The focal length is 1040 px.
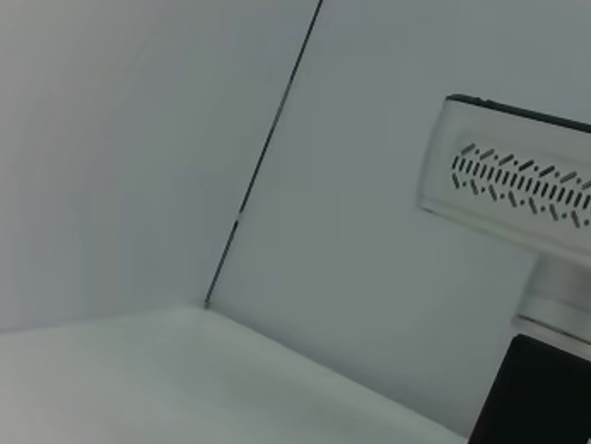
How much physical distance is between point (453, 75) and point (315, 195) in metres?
0.157

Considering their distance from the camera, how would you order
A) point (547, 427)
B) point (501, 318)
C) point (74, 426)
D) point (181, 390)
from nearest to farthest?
point (547, 427)
point (74, 426)
point (181, 390)
point (501, 318)

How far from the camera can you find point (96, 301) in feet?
2.544

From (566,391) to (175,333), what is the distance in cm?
47.7

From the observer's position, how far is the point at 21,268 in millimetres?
675

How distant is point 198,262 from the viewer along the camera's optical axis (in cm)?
90.7

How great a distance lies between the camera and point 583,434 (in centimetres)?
38.1

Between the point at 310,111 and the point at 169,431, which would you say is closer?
the point at 169,431

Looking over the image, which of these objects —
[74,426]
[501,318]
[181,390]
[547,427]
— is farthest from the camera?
[501,318]

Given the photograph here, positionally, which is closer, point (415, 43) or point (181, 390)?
point (181, 390)

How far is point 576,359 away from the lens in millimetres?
385

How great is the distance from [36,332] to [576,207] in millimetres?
445

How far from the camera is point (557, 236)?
0.371m

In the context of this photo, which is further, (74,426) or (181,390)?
(181,390)

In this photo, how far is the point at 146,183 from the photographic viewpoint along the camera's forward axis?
777mm

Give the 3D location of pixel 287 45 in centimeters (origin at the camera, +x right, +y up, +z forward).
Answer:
(-0.7, 15.1, 89.9)

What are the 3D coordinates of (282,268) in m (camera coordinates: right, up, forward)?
(-0.012, -0.042, 0.935)

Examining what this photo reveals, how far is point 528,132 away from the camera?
38.1 centimetres

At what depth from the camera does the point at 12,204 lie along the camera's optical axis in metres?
0.642

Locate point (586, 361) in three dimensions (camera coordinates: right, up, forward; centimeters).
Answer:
(10.7, -5.1, 38.3)

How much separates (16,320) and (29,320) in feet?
0.046

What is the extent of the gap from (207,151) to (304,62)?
0.476 feet

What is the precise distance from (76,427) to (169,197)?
0.903 ft
